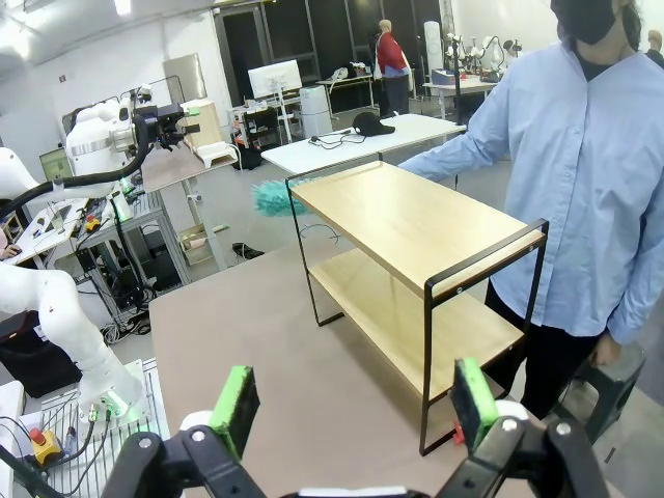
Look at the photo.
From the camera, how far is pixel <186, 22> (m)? roughly 4.665 meters
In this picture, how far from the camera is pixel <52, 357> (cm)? roughly 201.1 centimeters
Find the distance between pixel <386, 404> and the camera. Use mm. roughly 638 millimeters
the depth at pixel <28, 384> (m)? roughly 2.021 meters
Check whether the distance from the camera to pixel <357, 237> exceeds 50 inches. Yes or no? no
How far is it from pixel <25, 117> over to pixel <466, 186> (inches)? roughly 242.6 inches
